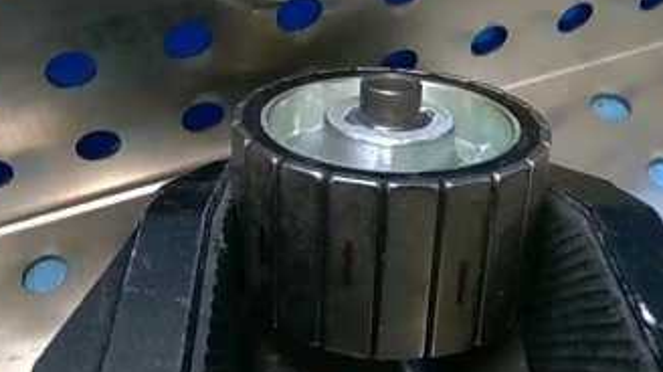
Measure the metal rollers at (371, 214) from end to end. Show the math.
Real size ~ 3.0 cm
Endpoints: (239, 204), (528, 227)
Apparent size = sqrt((528 - 239)**2 + (227 - 204)**2) = 290 px
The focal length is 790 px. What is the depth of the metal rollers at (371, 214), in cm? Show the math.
Depth = focal length * real size / apparent size = 790 * 3.0 / 290 = 8.2 cm
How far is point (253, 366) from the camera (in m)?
0.100
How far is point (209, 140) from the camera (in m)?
0.115
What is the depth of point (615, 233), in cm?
7.4
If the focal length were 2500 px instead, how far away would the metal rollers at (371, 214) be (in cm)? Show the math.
Depth = focal length * real size / apparent size = 2500 * 3.0 / 290 = 25.9 cm
